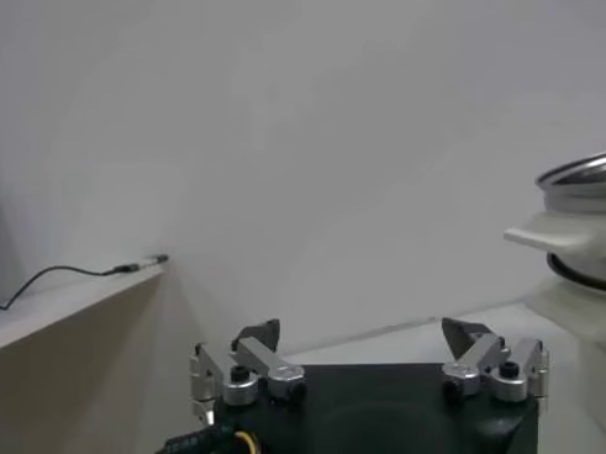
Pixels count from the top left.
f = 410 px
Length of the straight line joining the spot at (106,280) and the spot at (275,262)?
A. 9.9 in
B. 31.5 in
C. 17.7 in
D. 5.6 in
A
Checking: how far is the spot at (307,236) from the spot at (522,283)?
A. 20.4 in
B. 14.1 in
B
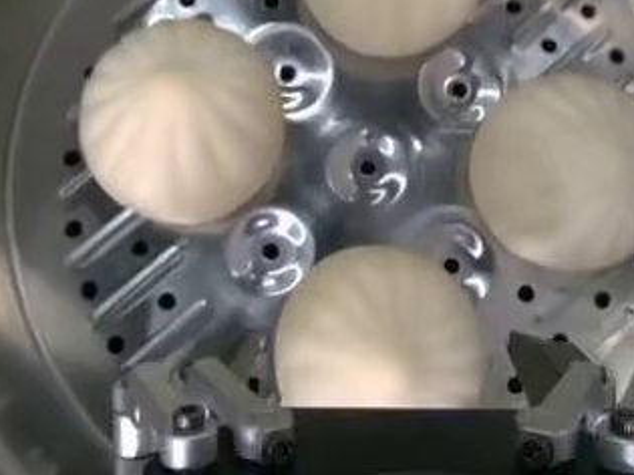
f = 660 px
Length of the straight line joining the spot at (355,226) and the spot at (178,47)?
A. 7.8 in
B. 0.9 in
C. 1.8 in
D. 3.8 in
D
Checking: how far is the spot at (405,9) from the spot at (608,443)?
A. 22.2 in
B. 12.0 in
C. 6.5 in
C
